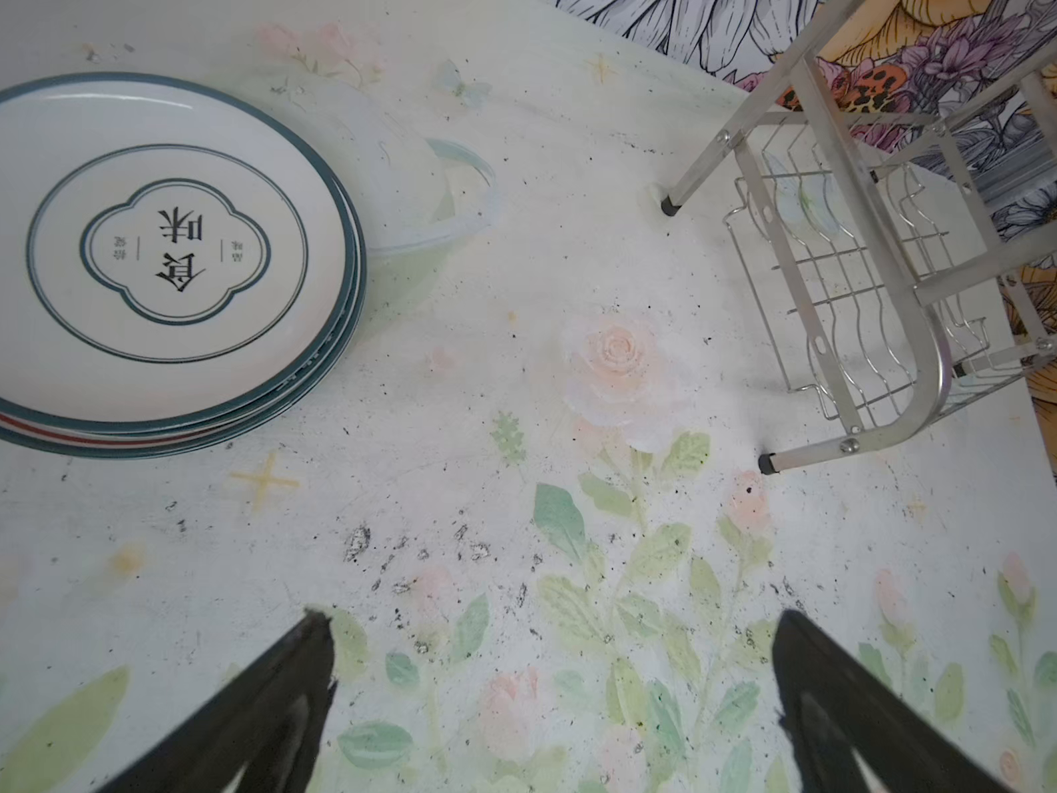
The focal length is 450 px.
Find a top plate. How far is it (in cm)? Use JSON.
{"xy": [148, 248], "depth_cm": 22.4}
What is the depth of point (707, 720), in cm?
29.8
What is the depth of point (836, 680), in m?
0.077
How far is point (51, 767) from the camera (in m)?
0.192
